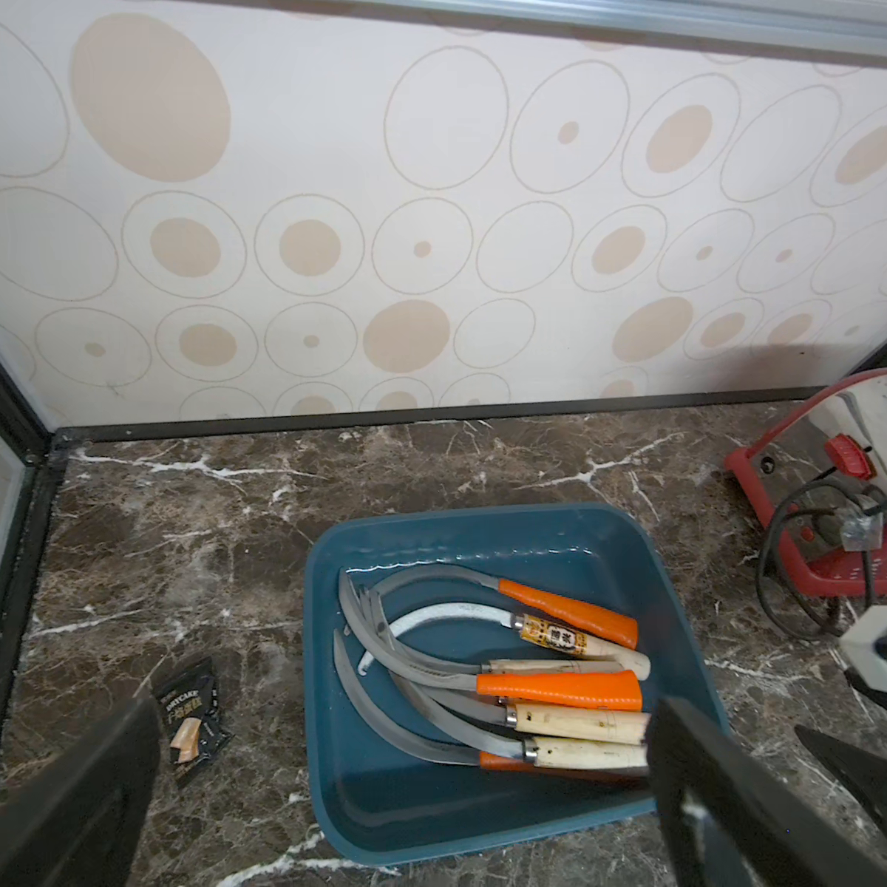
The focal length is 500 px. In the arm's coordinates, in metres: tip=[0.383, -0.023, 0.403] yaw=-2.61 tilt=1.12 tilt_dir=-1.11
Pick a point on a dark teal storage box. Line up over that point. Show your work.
Dark teal storage box: at (402, 808)
Going straight down, the gripper lands at: (342, 812)
Offset right in the image ≈ 0.050 m
Offset up in the image ≈ 0.003 m
Image right, in the arm's axes = (cos(yaw), sin(yaw)) = (cos(-2.61), sin(-2.61)) = (-0.862, -0.507)
Image up, in the arm's axes = (-sin(yaw), cos(yaw)) = (0.507, -0.862)
Move = offset right × image right + offset up × image up = 0.050 × (-0.862, -0.507) + 0.003 × (0.507, -0.862) = (-0.042, -0.028) m
Target = tip + move = (0.383, -0.023) + (-0.042, -0.028) = (0.341, -0.051) m
Length of the move = √((-0.042)² + (-0.028)²) = 0.050 m
Lined up before moving (within 0.02 m)? 0.050 ≥ 0.02, so no
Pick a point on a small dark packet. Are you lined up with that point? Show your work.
Small dark packet: at (185, 694)
Going straight down, the gripper lands at: (342, 812)
Offset right in the image ≈ -0.139 m
Offset up in the image ≈ 0.078 m
Image right, in the arm's axes = (cos(yaw), sin(yaw)) = (cos(-2.61), sin(-2.61)) = (-0.862, -0.507)
Image up, in the arm's axes = (-sin(yaw), cos(yaw)) = (0.507, -0.862)
Move = offset right × image right + offset up × image up = -0.139 × (-0.862, -0.507) + 0.078 × (0.507, -0.862) = (0.159, 0.003) m
Target = tip + move = (0.383, -0.023) + (0.159, 0.003) = (0.542, -0.020) m
Length of the move = √(0.159² + 0.003²) = 0.159 m
Lined up (within 0.02 m)? 0.159 ≥ 0.02, so no
